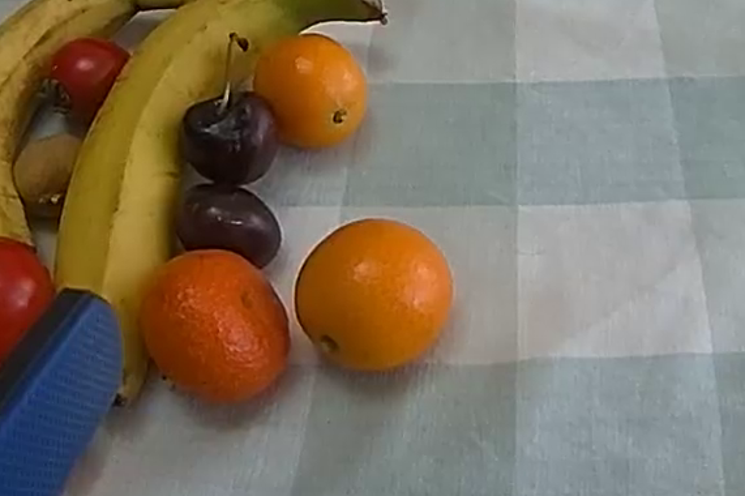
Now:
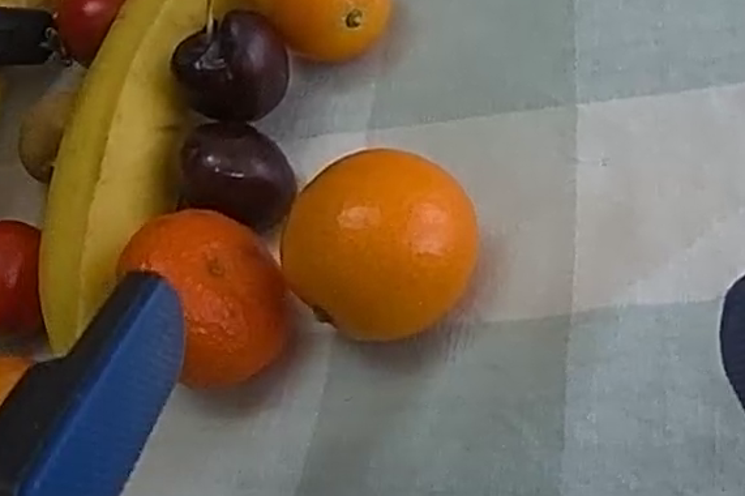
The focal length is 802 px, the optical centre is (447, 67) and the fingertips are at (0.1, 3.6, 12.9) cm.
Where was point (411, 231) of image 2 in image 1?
[411, 284]
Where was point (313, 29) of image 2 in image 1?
[304, 118]
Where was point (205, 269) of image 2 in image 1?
[240, 299]
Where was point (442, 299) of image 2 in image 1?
[425, 341]
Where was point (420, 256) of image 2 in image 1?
[418, 304]
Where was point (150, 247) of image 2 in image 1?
[194, 275]
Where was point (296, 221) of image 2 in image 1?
[314, 267]
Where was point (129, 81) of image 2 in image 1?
[139, 134]
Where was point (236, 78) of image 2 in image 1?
[242, 149]
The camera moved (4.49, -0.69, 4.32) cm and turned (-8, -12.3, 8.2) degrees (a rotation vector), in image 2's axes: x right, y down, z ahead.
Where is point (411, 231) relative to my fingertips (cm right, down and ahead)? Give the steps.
Same point in image 1: (411, 284)
Lens distortion: small
Corrected for the turn = (411, 284) rotated by (8, 12.3, -8.2) degrees = (606, 161)
Disparity in x = 606 - 411 = 195 px
Pixels from centre = 606 - 447 = 159 px
Depth = (focal length * move right - pixels from centre * move ahead) / disparity = (802 * 4.49 - 159 * 4.32) / 195 = (3600.98 - 686.88) / 195 = 2914.1 / 195 = 14.9 cm
Right of the camera = (x - centre x) * depth / focal length = (411 - 447) * 14.9 / 802 = -0.7 cm
Down from the camera = (y - centre y) * depth / focal length = (231 - 67) * 14.9 / 802 = 3.0 cm
From the fingertips = (right, down, depth) - fingertips = (-0.7, 3.0, 14.9) - (0.1, 3.6, 12.9) = (-0.8, -0.6, 2.0) cm
Between the fingers? no
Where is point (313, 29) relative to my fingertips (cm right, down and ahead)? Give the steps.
Same point in image 1: (304, 118)
Lens distortion: small
Corrected for the turn = (304, 118) rotated by (8, 12.3, -8.2) degrees = (478, 13)
Disparity in x = 478 - 313 = 165 px
Pixels from centre = 478 - 447 = 31 px
Depth = (focal length * move right - pixels from centre * move ahead) / disparity = (802 * 4.49 - 31 * 4.32) / 165 = (3600.98 - 133.92) / 165 = 3467.06 / 165 = 21.0 cm
Right of the camera = (x - centre x) * depth / focal length = (313 - 447) * 21.0 / 802 = -3.5 cm
Down from the camera = (y - centre y) * depth / focal length = (29 - 67) * 21.0 / 802 = -1.0 cm
From the fingertips = (right, down, depth) - fingertips = (-3.5, -1.0, 21.0) - (0.1, 3.6, 12.9) = (-3.6, -4.6, 8.1) cm
Between the fingers? no
